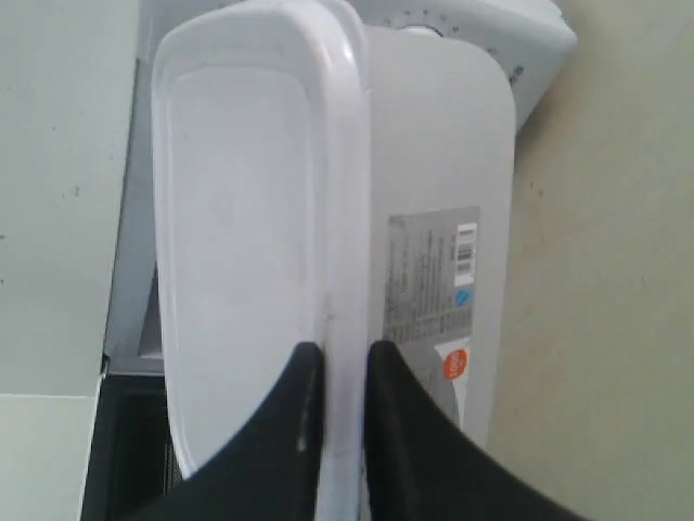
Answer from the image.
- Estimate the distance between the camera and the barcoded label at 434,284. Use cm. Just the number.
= 13.6
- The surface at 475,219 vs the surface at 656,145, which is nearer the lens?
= surface at 475,219
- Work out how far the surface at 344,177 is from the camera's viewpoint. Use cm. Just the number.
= 11.3
